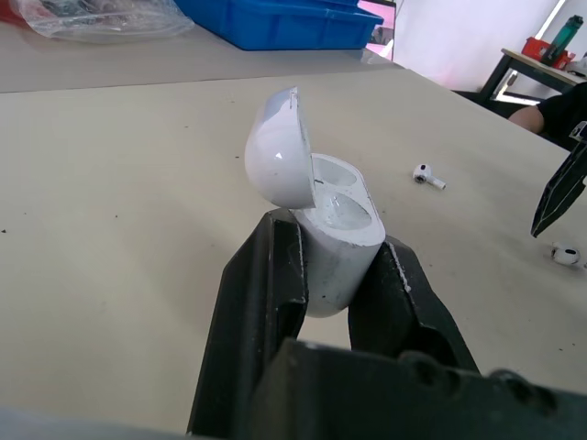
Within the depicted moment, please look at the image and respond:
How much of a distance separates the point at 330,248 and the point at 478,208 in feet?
0.952

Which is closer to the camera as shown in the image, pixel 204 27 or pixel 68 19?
pixel 68 19

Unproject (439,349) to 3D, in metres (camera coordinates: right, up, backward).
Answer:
(0.025, -0.022, -0.062)

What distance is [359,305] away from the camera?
79 millimetres

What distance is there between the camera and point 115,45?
356 mm

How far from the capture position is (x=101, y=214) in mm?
182

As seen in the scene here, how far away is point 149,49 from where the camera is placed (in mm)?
375

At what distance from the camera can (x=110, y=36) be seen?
35.0 centimetres

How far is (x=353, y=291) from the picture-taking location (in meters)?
0.080

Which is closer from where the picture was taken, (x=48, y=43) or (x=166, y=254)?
(x=166, y=254)

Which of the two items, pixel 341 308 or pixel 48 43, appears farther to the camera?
pixel 48 43

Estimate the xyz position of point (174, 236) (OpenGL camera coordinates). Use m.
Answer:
(-0.062, -0.008, -0.188)

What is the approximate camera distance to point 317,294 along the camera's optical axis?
0.078 meters

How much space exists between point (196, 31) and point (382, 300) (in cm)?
49.8

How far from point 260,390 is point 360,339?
30 millimetres

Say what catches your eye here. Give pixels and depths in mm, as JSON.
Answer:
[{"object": "earbud case", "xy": [344, 225], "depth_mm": 78}]

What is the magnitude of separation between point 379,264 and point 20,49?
0.355 m

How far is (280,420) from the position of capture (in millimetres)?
42
